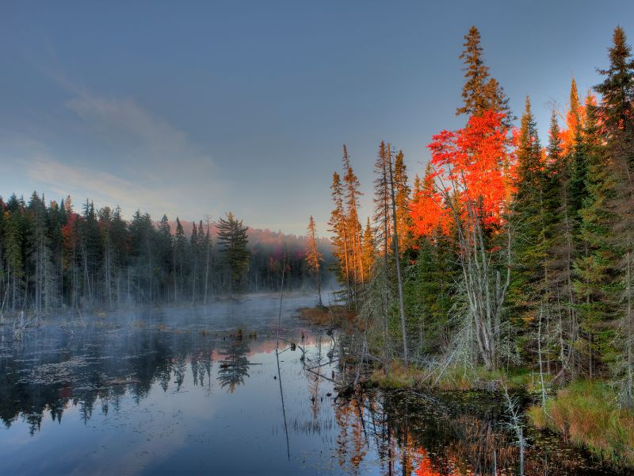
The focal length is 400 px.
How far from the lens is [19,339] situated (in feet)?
146

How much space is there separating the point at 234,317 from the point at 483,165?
49539mm

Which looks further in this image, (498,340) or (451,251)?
(451,251)

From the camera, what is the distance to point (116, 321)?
62.3m

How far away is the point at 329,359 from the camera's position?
1307 inches

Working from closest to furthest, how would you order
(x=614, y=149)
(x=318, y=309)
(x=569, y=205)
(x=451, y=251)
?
(x=614, y=149), (x=569, y=205), (x=451, y=251), (x=318, y=309)

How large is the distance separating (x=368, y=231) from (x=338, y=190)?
424 inches

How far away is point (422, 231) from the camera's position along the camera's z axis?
40938 millimetres

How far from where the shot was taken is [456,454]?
49.0 feet

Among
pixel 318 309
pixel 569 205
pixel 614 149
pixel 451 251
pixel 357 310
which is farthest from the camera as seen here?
pixel 318 309

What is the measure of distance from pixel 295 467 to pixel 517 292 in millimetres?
17590

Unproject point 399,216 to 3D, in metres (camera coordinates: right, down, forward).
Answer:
(10.41, -2.77, 50.41)

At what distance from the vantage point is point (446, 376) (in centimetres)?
2470

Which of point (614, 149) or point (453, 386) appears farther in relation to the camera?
point (453, 386)

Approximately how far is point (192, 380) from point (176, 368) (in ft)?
14.0

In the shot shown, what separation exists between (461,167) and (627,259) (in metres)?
15.4

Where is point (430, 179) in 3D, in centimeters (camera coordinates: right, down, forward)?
(719, -368, 2512)

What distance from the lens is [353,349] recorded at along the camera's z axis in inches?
1319

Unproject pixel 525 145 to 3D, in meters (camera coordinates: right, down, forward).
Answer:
(13.26, -5.86, 25.23)

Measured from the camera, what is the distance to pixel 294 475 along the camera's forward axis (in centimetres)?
1395

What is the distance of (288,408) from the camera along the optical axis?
21.8 m

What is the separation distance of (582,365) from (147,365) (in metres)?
30.1
